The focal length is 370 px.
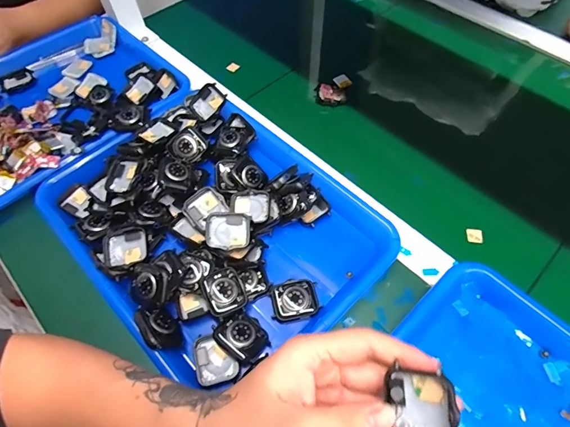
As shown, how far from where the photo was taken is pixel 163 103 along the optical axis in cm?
46.6

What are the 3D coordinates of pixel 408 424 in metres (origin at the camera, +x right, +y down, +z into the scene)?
(0.072, 0.122, 0.212)

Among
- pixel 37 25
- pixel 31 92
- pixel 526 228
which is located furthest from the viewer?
pixel 37 25

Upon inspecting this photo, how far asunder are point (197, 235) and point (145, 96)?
0.768 feet

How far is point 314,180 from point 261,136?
90mm

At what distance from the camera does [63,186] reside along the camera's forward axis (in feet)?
1.346

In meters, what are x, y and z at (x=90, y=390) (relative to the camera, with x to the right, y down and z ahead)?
(-0.137, 0.124, 0.257)

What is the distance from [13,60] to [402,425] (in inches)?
25.76

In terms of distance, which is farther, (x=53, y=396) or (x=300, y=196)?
(x=300, y=196)

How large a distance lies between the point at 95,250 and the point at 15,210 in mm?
139

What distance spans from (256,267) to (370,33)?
0.795 m

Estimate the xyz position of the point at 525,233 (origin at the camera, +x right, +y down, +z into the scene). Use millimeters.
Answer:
(387, 32, 590)

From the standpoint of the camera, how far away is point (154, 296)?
1.114ft

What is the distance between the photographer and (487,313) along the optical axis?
345 millimetres

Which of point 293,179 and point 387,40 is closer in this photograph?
point 293,179

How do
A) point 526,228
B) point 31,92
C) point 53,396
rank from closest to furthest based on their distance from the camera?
point 53,396, point 31,92, point 526,228

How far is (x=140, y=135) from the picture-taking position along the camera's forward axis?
0.425 m

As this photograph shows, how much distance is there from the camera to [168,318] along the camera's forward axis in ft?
1.087

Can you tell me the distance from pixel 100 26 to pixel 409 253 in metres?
0.555

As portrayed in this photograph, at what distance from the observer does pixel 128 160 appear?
402 mm

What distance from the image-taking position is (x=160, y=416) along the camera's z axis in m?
0.231

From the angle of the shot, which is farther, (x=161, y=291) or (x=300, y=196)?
(x=300, y=196)

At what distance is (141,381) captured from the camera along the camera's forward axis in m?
0.252
